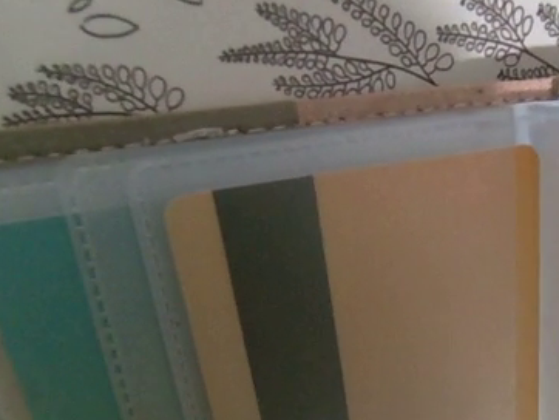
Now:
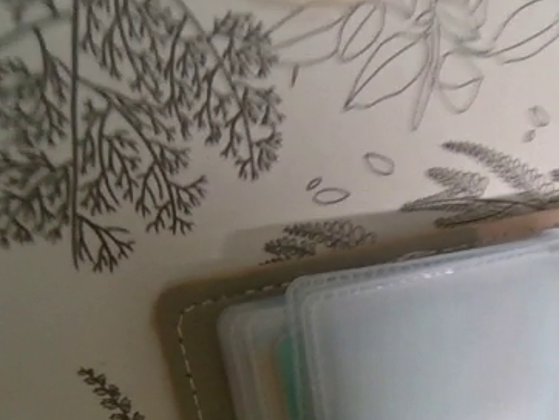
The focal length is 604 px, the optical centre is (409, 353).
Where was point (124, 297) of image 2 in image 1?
out of view
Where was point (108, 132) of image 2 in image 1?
out of view
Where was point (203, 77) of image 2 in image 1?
out of view
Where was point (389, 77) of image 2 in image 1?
out of view
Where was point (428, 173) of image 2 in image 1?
[256, 10]
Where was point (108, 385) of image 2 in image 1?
out of view
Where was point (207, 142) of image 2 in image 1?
out of view
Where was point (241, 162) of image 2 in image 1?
out of view
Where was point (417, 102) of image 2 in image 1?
out of view
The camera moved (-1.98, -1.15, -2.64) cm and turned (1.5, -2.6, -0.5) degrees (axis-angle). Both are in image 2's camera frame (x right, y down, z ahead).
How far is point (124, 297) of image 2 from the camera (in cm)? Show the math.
Same point in image 1: out of view, so can't triangulate
Depth ≈ 9.2 cm
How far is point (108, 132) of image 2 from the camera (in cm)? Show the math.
Same point in image 1: out of view, so can't triangulate
Depth ≈ 8.4 cm
